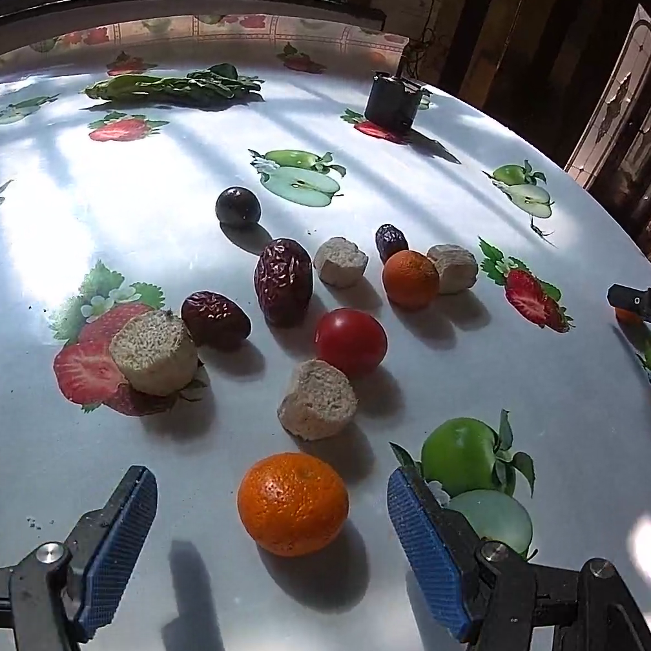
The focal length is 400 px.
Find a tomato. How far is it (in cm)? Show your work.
Pixel: (351, 342)
Endpoints: (319, 321), (382, 360)
Size in the image = √((382 − 319)² + (360 − 321)²) = 74 px
Physical size ≈ 3.2 cm
Depth = focal length × physical size / size in the image = 400 × 3.2 / 74 = 17.3 cm
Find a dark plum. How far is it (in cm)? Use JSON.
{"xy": [237, 206], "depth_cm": 21.1}
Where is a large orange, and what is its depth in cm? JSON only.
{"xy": [292, 506], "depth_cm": 11.4}
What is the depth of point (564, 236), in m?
0.302
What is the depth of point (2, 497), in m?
0.122
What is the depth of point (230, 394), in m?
0.164
